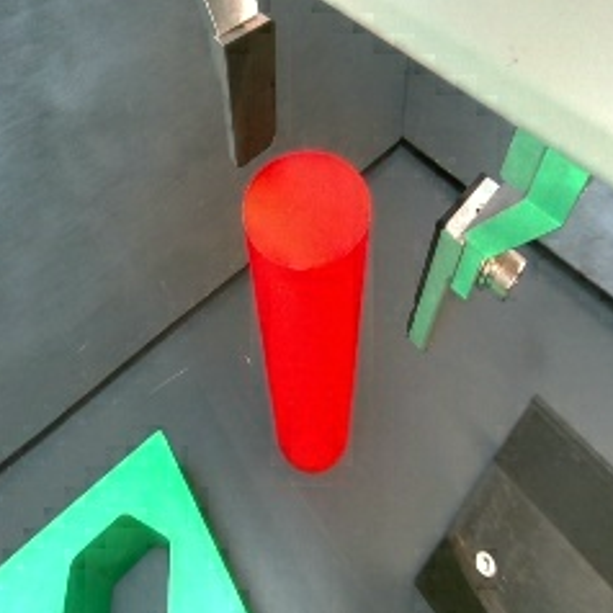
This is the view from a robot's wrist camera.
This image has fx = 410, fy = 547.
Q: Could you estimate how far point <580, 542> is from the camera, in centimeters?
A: 22.9cm.
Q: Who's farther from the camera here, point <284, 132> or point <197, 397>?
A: Point <284, 132>.
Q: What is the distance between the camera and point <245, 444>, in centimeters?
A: 27.3cm.
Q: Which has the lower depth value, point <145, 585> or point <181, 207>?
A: Point <145, 585>.
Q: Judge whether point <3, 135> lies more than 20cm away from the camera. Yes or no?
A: Yes.
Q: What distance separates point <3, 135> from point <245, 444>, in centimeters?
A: 21.7cm.
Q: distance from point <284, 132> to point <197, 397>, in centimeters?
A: 18.1cm.
